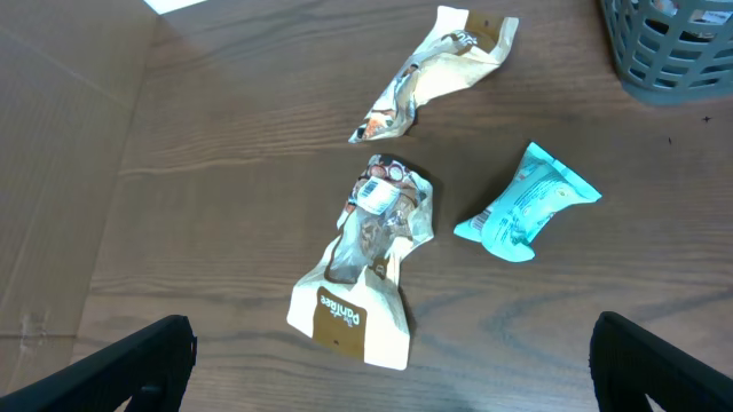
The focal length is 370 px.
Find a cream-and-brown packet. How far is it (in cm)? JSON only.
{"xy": [462, 52], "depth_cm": 40.6}
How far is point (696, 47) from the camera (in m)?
0.28
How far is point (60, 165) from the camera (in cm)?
54.0
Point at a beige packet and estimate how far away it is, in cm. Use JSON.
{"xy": [347, 310], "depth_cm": 37.7}
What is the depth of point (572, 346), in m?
0.34
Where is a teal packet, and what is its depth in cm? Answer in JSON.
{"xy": [548, 188], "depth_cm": 34.8}
